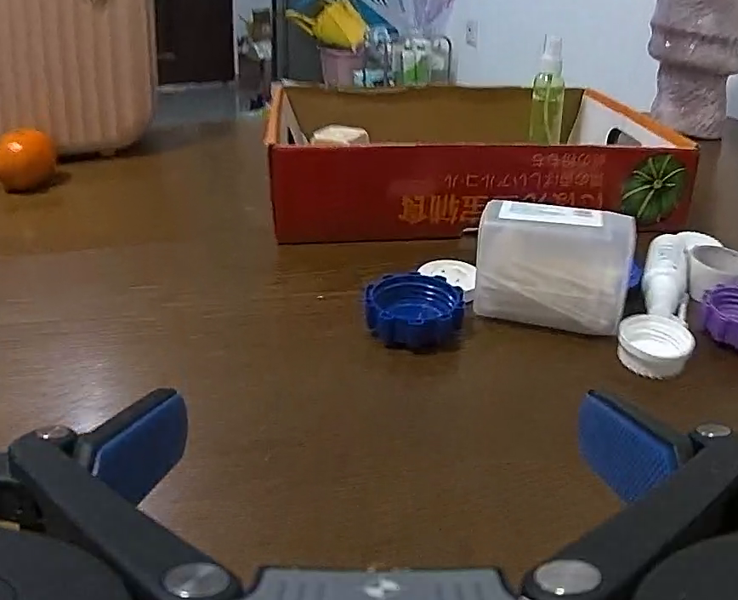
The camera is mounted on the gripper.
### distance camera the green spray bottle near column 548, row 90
590 mm

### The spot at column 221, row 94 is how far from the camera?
4234 mm

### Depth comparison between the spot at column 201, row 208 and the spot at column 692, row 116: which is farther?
the spot at column 692, row 116

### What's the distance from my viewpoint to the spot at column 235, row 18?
4430 mm

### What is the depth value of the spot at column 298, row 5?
2819 mm

